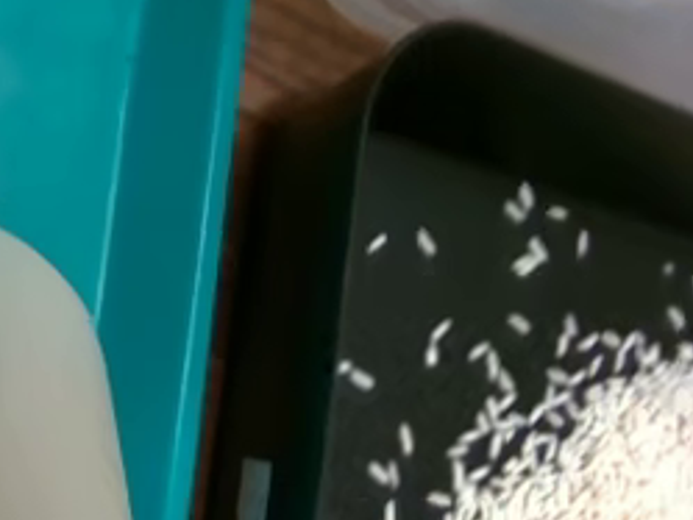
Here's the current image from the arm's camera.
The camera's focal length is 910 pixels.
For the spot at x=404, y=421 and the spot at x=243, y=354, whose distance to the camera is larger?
the spot at x=404, y=421
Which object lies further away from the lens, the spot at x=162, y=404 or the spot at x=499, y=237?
the spot at x=499, y=237
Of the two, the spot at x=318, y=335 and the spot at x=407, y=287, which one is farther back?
the spot at x=407, y=287
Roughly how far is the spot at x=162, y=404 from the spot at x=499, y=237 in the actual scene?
104mm
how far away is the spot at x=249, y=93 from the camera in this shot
189mm
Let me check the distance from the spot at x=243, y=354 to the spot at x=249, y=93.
55mm
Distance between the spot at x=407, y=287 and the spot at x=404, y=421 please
30mm
